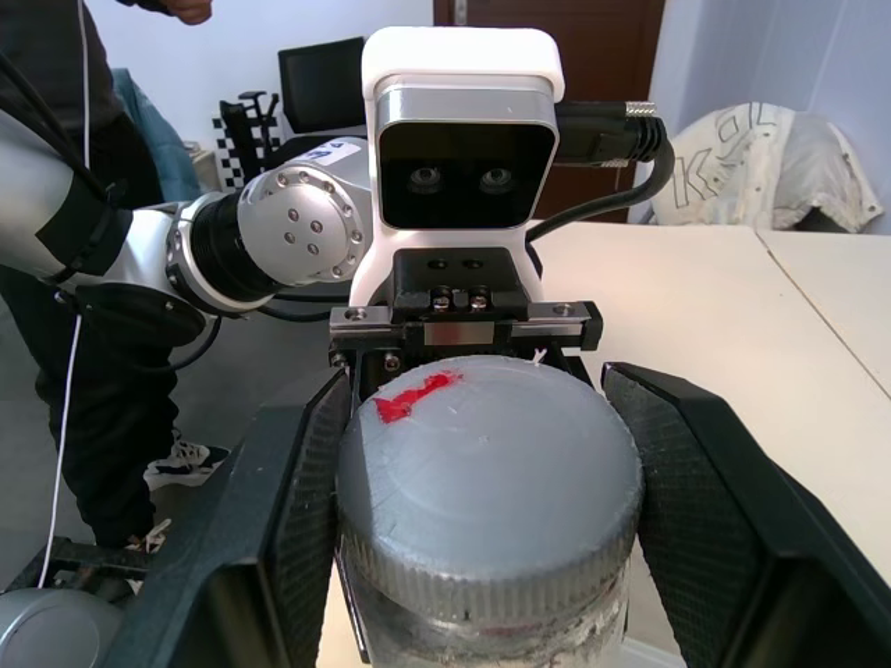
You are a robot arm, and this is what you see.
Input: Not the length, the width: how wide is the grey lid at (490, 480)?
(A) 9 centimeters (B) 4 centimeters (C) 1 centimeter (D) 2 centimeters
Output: B
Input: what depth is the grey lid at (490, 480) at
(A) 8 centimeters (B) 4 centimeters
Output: A
